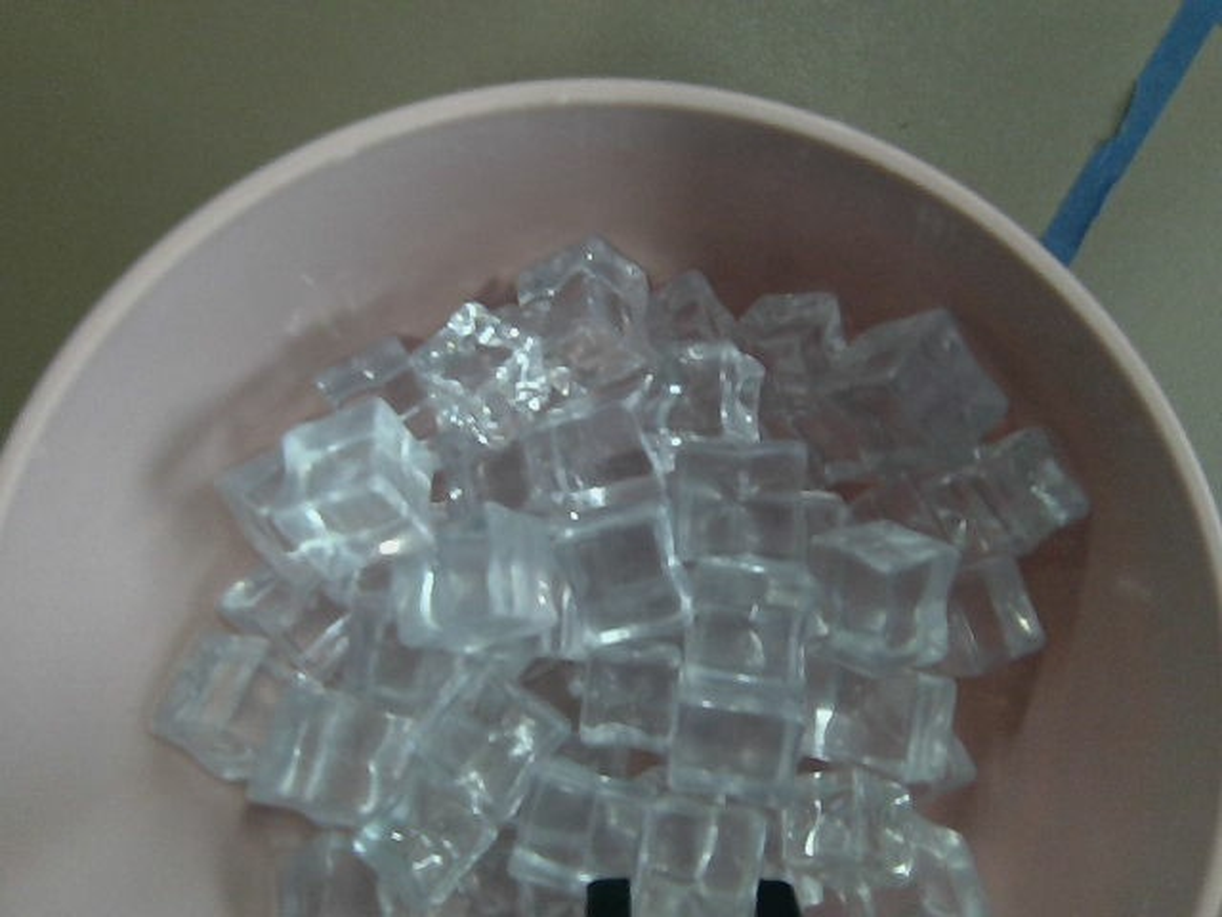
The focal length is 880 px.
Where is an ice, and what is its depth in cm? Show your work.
Location: (884, 574)
Opposite edges: (875, 522), (906, 666)
Size in pixels = √((906 − 875)² + (666 − 522)²) = 147 px
Real size ≈ 2.8 cm
Depth = focal length × real size ÷ size in pixels = 880 × 2.8 ÷ 147 = 16.8 cm
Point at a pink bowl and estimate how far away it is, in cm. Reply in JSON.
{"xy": [413, 211], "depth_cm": 14.8}
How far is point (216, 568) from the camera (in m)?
0.186
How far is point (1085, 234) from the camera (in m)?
0.227
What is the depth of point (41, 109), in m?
0.218
